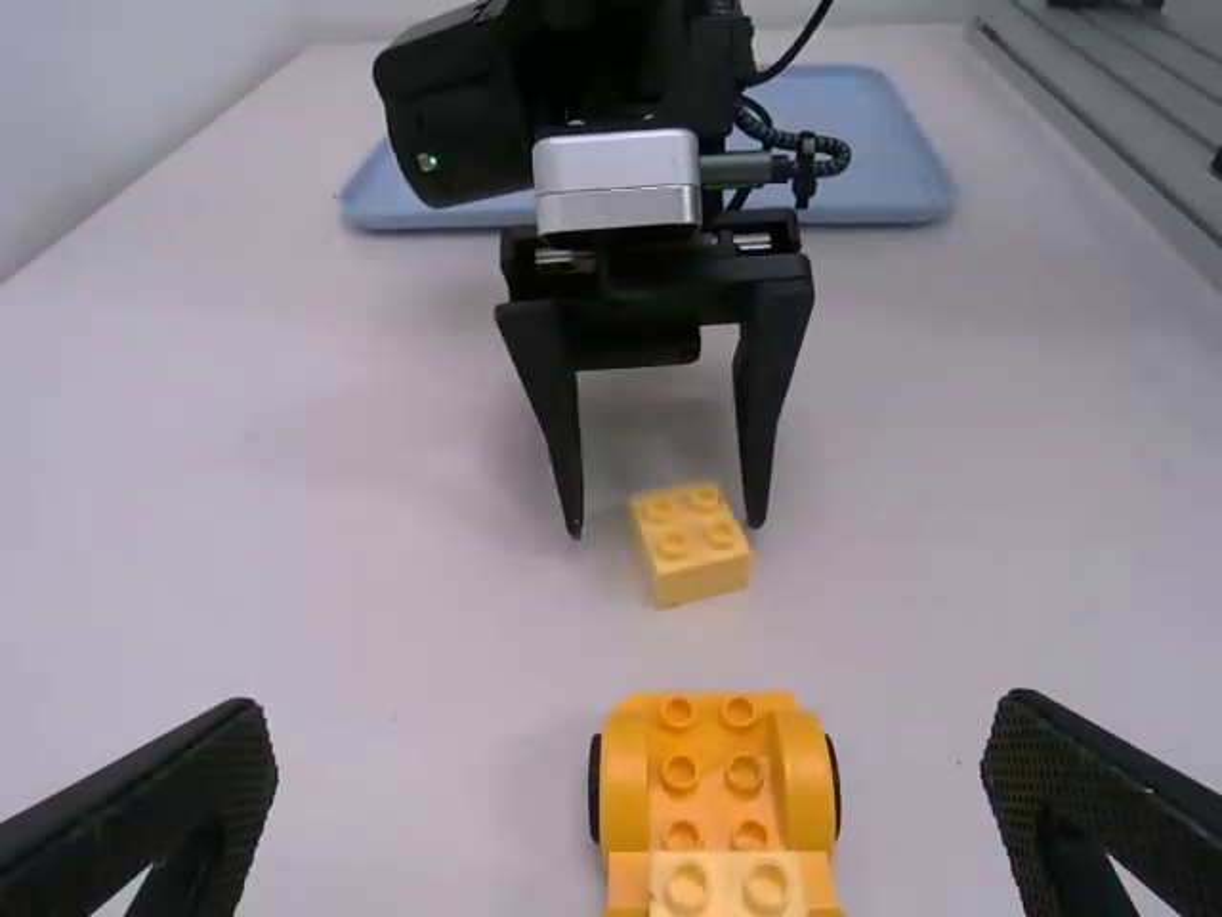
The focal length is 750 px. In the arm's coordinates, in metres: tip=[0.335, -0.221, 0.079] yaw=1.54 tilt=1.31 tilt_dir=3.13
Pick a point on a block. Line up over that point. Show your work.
Block: at (690, 535)
Going straight down, the gripper lands: below the image
Gap right in the image: about 0.012 m
Gap up in the image: about 0.122 m
Image right, in the arm's axes = (cos(yaw), sin(yaw)) = (cos(1.54), sin(1.54)) = (0.031, 1.000)
Image up, in the arm's axes = (-sin(yaw), cos(yaw)) = (-1.000, 0.031)
Move = gap right * image right + gap up * image up = 0.012 * (0.031, 1.000) + 0.122 * (-1.000, 0.031) = (-0.122, 0.016) m
New position = tip + move = (0.335, -0.221) + (-0.122, 0.016) = (0.213, -0.205) m
Distance to move = sqrt((-0.122)^2 + 0.016^2) = 0.123 m
Lined up before the move (within 0.02 m)? 0.123 >= 0.02, so no
